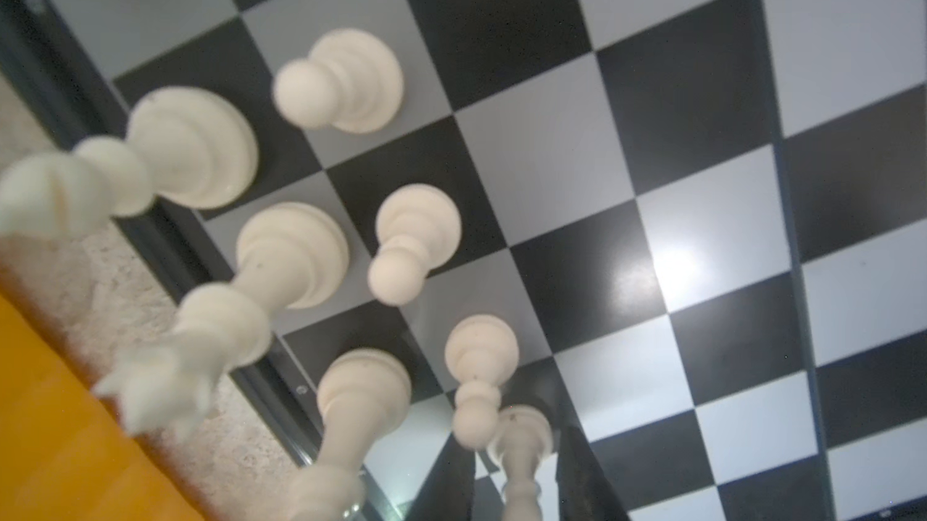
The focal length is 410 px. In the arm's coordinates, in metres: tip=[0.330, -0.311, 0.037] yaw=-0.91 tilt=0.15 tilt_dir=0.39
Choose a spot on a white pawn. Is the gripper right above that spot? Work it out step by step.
White pawn: at (523, 437)
Going straight down, the gripper lands at: (510, 449)
Error right in the picture ≈ 0.003 m
Error up in the picture ≈ 0.002 m
Picture right, in the arm's axes = (cos(yaw), sin(yaw)) = (cos(-0.91), sin(-0.91)) = (0.614, -0.790)
Picture up, in the arm's axes = (-sin(yaw), cos(yaw)) = (0.790, 0.614)
Move = error right × picture right + error up × picture up = 0.003 × (0.614, -0.790) + 0.002 × (0.790, 0.614) = (0.003, -0.001) m
Target = tip + move = (0.330, -0.311) + (0.003, -0.001) = (0.333, -0.312) m
Distance to move = √(0.003² + (-0.001)²) = 0.003 m
Lined up (within 0.02 m)? 0.003 < 0.02, so yes
